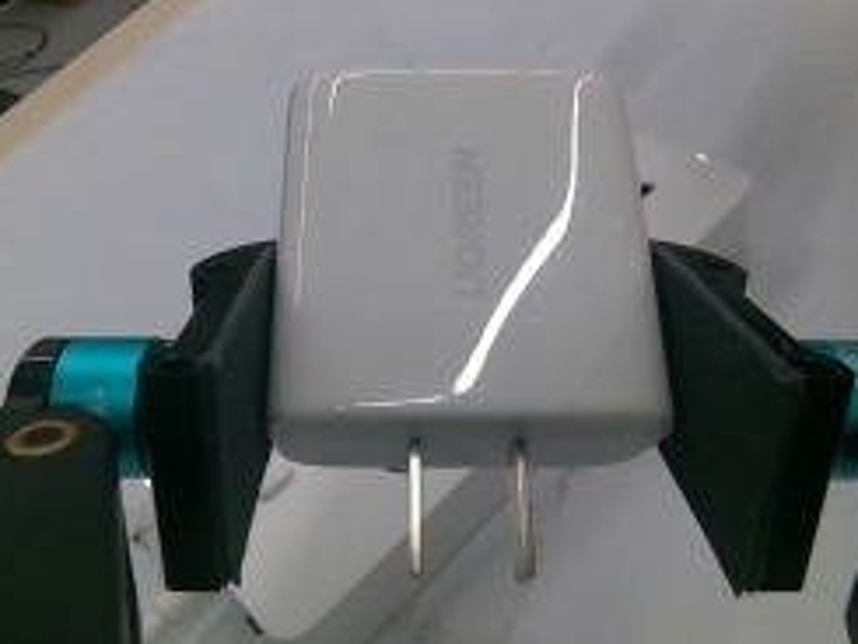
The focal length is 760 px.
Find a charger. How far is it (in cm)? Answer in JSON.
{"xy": [471, 355], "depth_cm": 8.6}
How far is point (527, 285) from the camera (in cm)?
9.0
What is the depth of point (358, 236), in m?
0.09
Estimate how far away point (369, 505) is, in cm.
20.4
